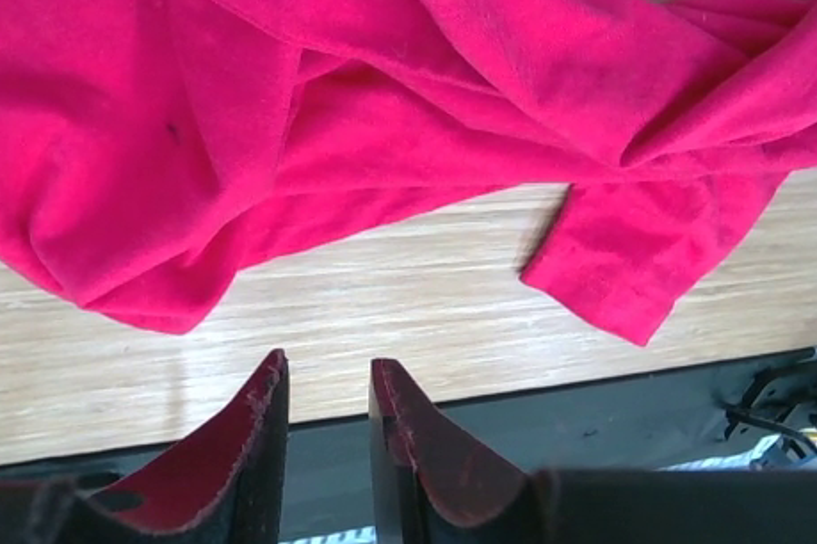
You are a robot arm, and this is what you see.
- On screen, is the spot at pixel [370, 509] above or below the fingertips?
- Below.
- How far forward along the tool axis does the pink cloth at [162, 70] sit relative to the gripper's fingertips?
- 11.3 cm.
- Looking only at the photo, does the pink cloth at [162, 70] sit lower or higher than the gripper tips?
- Higher.
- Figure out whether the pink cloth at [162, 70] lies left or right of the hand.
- Left.
